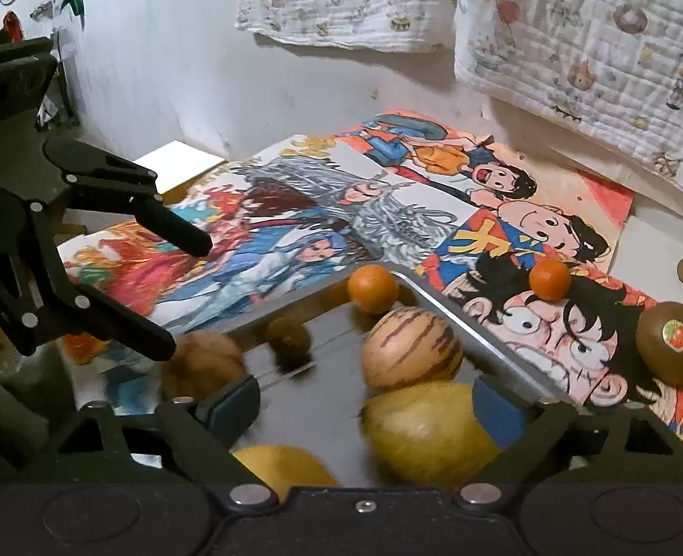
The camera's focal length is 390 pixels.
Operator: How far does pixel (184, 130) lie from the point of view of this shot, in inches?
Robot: around 46.5 in
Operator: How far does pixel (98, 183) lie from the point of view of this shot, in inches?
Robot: around 7.9 in
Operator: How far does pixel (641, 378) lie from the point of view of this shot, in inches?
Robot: around 8.5 in
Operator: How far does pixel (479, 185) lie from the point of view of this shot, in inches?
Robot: around 16.3 in
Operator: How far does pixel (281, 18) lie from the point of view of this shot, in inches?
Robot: around 23.9 in
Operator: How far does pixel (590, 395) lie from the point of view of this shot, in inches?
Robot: around 8.4 in
